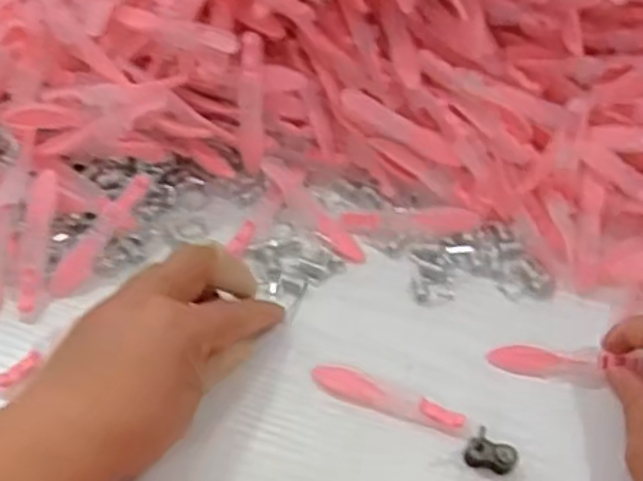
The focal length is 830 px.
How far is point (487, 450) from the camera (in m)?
0.38
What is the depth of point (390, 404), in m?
0.41
